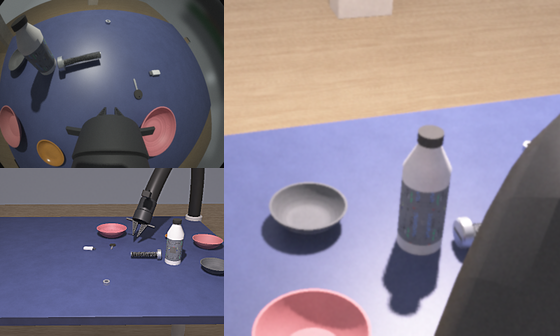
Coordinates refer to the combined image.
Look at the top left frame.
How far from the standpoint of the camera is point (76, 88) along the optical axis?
0.19 meters

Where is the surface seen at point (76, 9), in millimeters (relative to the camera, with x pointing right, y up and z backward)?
(-996, 2074, -1553)

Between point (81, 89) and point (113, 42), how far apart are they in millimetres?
182

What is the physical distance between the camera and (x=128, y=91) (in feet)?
0.72

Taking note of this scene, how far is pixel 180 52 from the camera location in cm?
38.2

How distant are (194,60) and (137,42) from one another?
599 millimetres

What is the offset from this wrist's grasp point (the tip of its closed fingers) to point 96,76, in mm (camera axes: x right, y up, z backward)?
(-37, 69, -54)

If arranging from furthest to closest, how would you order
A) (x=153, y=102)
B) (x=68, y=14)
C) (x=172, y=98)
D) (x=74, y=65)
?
(x=68, y=14), (x=172, y=98), (x=153, y=102), (x=74, y=65)

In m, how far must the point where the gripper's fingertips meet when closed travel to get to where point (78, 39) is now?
0.23

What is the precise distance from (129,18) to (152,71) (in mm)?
333

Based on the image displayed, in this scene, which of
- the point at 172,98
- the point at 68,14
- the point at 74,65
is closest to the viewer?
the point at 74,65

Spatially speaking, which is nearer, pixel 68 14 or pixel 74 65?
pixel 74 65

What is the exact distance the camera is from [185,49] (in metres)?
0.44

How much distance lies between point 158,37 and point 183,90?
29.4cm

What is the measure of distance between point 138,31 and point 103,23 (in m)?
0.16

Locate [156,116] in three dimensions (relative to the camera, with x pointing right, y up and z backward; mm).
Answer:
(126, -91, -208)

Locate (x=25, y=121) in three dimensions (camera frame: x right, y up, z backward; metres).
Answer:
(-0.232, -0.101, -0.127)

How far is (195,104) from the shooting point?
0.949 feet

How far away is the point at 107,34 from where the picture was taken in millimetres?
270

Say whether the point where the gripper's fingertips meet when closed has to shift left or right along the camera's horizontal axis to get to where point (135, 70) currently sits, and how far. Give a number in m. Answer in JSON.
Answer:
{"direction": "right", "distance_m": 0.074}

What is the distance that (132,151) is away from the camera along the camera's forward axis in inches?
1.81

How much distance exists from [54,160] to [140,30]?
56.1 centimetres

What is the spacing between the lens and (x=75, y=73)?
20.2 centimetres

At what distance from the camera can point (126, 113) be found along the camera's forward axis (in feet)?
0.66

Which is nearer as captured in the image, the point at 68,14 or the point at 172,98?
the point at 172,98
